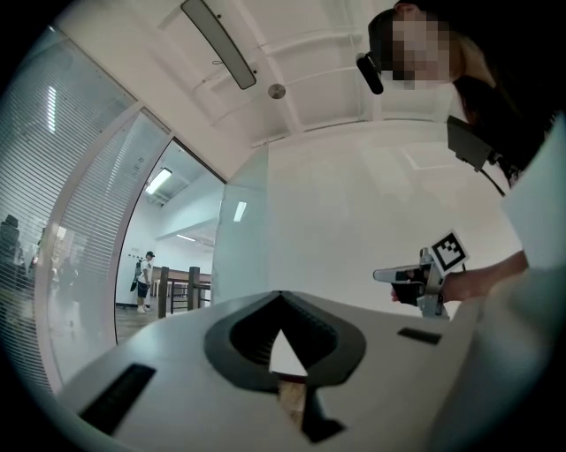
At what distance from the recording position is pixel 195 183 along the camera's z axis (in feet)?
10.066

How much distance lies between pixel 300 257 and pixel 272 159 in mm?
1641

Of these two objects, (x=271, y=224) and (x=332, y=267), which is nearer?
(x=332, y=267)

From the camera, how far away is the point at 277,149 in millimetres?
2136

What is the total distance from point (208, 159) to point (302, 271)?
166.9cm

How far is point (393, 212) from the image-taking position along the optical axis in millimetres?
1091

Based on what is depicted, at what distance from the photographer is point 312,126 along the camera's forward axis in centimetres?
210.7

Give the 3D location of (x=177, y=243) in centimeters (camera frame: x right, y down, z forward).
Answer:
(-372.8, 63.3, 402.2)

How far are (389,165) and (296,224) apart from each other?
1338 mm

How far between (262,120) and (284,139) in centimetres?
57.2

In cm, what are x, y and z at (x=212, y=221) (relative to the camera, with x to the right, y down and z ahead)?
(-131.2, -8.4, 236.0)

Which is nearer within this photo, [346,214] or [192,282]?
[346,214]

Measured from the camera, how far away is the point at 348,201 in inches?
51.39

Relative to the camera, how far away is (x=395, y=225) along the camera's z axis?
104.4cm

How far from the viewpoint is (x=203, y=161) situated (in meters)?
1.347

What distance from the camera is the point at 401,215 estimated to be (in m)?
1.047

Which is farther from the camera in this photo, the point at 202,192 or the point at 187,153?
the point at 202,192
